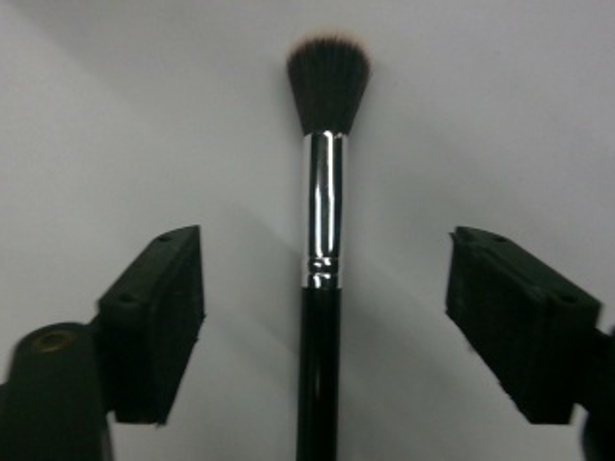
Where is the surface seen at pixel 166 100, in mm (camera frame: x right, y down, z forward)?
(-46, -42, 133)

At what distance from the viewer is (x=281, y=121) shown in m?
0.136

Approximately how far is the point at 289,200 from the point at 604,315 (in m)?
0.108

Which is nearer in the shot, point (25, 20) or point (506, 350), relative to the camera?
point (506, 350)

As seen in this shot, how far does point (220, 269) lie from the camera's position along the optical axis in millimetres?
129

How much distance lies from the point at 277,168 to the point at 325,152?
19 mm

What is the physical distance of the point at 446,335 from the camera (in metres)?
0.133

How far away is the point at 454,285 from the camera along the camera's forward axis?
97 mm

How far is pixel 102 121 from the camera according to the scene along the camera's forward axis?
13.1 centimetres

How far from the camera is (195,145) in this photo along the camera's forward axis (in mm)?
133

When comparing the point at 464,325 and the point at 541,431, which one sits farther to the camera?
the point at 541,431

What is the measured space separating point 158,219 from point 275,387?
63mm

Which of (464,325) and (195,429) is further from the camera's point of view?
(195,429)

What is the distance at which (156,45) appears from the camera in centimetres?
13.5

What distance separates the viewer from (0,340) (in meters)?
0.122

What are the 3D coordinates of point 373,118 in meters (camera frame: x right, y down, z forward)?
(0.022, -0.037, 0.138)

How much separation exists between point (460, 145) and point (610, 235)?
5.8 centimetres

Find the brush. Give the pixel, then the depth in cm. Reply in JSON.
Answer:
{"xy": [321, 289], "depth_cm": 12.0}
